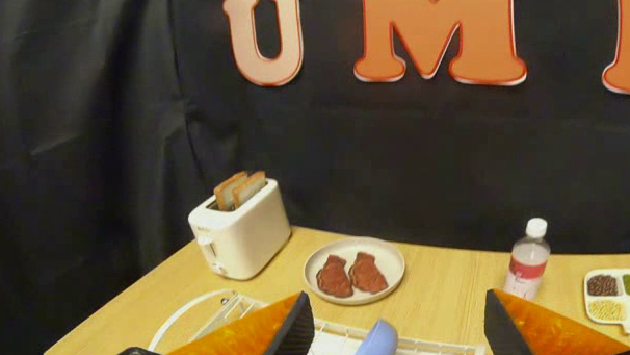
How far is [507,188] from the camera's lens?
22.92 inches

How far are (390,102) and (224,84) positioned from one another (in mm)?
485

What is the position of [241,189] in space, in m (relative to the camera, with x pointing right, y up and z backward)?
(-0.141, -0.028, -0.642)

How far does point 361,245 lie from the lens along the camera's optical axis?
0.674 meters

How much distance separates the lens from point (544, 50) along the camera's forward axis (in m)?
0.439

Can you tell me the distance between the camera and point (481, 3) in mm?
462

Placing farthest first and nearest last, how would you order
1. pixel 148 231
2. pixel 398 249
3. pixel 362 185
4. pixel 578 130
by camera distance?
pixel 148 231 > pixel 362 185 > pixel 398 249 > pixel 578 130

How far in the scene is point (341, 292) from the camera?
1.826 ft

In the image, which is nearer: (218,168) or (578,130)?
(578,130)

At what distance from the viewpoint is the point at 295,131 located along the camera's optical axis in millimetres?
811

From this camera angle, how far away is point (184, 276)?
0.677m

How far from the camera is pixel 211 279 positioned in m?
0.659

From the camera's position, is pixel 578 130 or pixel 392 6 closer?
pixel 578 130

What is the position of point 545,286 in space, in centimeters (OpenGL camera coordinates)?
(38.0, -22.8, -46.1)

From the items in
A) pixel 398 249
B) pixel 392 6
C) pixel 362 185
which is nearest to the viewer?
pixel 392 6

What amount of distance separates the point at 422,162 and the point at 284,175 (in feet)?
1.243

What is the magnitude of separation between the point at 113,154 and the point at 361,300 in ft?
2.753

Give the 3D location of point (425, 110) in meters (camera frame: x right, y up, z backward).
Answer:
(0.208, 0.146, -0.612)

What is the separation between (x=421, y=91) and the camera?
0.599 m

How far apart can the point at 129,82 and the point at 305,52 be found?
1.893ft

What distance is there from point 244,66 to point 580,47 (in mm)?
753

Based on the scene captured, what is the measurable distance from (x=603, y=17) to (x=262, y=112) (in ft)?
2.583
